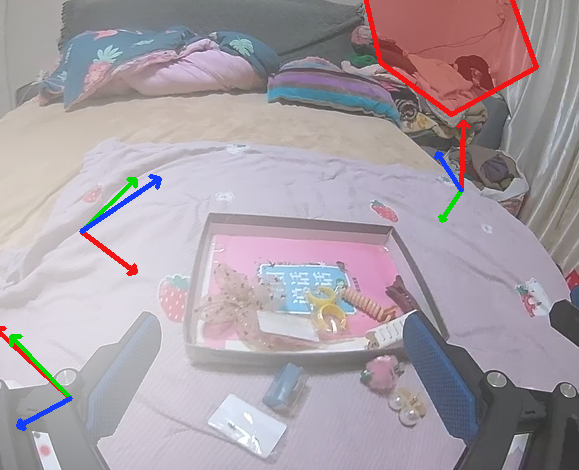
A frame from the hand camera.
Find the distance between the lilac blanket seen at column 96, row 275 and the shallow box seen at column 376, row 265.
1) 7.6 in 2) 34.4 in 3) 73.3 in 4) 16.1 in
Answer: 4) 16.1 in
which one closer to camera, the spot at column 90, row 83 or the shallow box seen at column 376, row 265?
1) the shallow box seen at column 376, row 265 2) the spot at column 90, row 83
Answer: 1) the shallow box seen at column 376, row 265
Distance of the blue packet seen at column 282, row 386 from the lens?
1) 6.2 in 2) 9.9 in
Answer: 2) 9.9 in
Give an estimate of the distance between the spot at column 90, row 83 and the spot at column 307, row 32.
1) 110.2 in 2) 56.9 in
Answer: 2) 56.9 in
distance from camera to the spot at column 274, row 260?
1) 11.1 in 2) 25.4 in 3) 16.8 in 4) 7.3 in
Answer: 3) 16.8 in
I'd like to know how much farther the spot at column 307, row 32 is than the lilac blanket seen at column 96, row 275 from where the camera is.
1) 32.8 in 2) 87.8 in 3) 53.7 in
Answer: 3) 53.7 in
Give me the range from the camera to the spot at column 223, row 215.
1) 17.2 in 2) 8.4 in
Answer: 1) 17.2 in
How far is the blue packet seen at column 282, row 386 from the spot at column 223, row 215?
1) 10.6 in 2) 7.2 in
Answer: 1) 10.6 in
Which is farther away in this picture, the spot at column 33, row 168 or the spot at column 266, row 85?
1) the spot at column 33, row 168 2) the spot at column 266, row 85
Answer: 2) the spot at column 266, row 85
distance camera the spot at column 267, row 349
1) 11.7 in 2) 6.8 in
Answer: 1) 11.7 in
